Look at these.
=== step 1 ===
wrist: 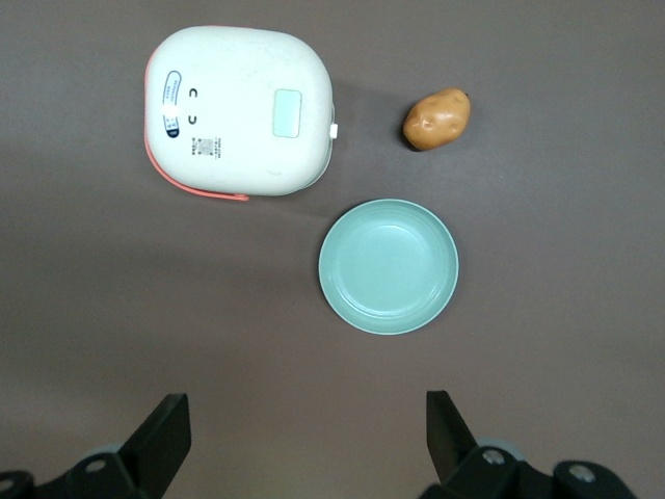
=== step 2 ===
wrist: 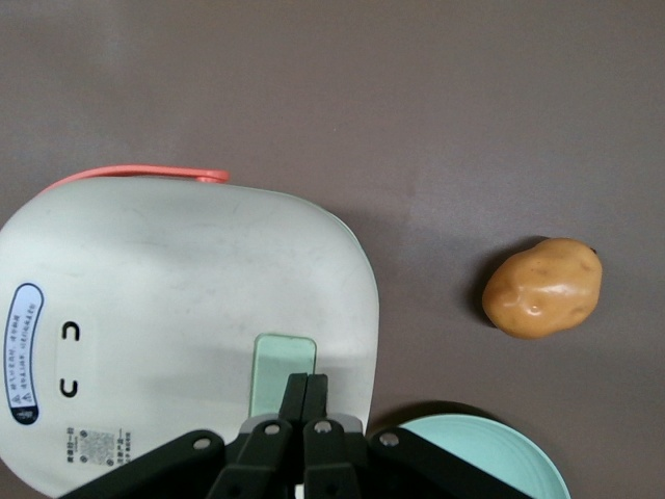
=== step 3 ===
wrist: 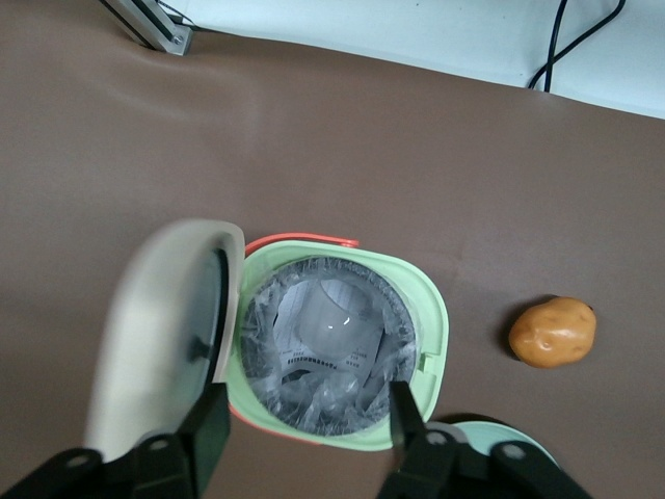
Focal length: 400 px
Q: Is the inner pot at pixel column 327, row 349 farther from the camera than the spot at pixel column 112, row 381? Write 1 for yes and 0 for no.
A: 1
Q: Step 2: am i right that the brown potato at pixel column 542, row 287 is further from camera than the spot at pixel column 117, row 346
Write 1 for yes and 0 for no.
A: 1
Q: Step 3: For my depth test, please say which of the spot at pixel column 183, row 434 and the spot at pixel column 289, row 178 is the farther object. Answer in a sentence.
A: The spot at pixel column 289, row 178 lies farther out.
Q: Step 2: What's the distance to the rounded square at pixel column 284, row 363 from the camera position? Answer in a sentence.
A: I'd estimate 16.7 cm.
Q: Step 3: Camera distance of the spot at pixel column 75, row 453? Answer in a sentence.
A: Its depth is about 9.7 cm.
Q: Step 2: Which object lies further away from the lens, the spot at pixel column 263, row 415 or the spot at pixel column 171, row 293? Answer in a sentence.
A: It's the spot at pixel column 171, row 293.
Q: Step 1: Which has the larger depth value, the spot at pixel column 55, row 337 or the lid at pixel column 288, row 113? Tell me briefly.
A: The spot at pixel column 55, row 337, I'd say.
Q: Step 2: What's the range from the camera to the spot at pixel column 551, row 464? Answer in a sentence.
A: I'd say 32.6 cm.
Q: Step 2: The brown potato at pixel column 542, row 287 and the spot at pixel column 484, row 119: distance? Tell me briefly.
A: Around 14.7 cm, point to point.
